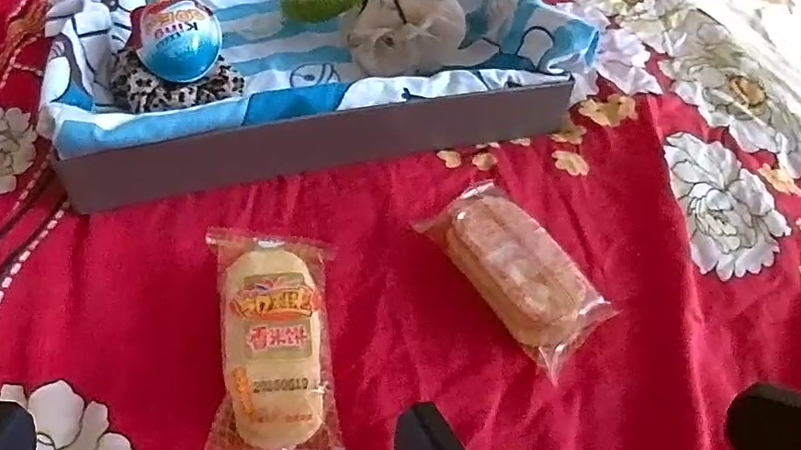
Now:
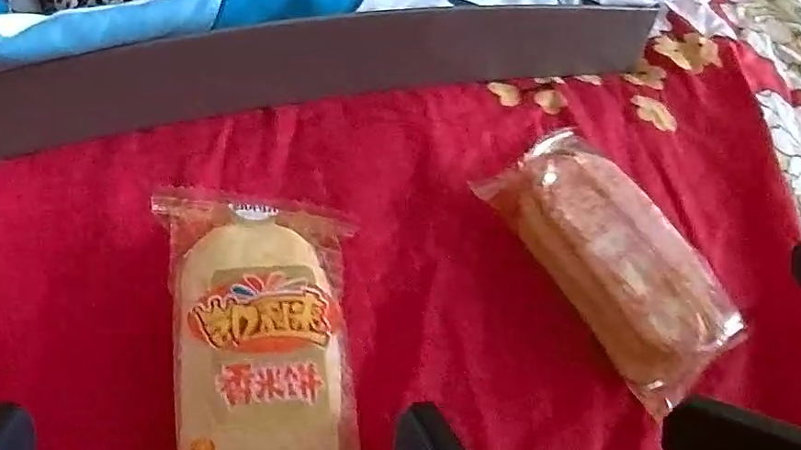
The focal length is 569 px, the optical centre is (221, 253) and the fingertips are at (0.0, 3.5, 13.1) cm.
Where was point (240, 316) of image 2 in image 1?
[260, 301]
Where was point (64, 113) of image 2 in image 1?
[143, 181]
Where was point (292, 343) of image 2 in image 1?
[291, 315]
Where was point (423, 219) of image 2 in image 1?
[379, 249]
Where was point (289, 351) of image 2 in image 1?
[289, 319]
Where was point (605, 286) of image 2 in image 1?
[496, 280]
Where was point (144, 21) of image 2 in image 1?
[198, 121]
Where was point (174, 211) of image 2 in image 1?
[220, 243]
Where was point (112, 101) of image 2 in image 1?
[177, 175]
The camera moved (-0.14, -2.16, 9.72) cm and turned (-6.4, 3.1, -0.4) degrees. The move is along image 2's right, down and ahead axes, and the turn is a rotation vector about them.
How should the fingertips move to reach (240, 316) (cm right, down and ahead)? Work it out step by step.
Match in image 1: (260, 301)
Lens distortion: small
Corrected for the turn = (260, 301) rotated by (6.4, -3.1, 0.4) degrees = (229, 237)
Parallax in y = 237 - 316 = -79 px
Pixels from centre = 237 - 253 = -16 px
Depth = (focal length × move down - pixels from centre × move ahead) / parallax = (569 × (-2.16) - (-16) × 9.72) / (-79) = (-1229.04 - (-155.52)) / (-79) = -1073.52 / (-79) = 13.6 cm
Right of the camera = (x - centre x) × depth / focal length = (240 - 221) × 13.6 / 569 = 0.5 cm
Down from the camera = (y - centre y) × depth / focal length = (316 - 253) × 13.6 / 569 = 1.5 cm
Offset = (right, down, depth) - fingertips = (0.5, 1.5, 13.6) - (0.0, 3.5, 13.1) = (0.5, -2.0, 0.5) cm
Between the fingers? maybe
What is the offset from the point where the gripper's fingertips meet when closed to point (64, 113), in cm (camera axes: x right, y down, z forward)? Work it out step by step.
Match in image 1: (143, 181)
Lens distortion: too large to triangulate
Depth by eye ≈ 19.3 cm
Right of the camera ≈ -5.6 cm
Down from the camera ≈ -5.0 cm
Offset = (right, down, depth) - fingertips = (-5.6, -5.0, 19.3) - (0.0, 3.5, 13.1) = (-5.6, -8.5, 6.2) cm
Between the fingers? no
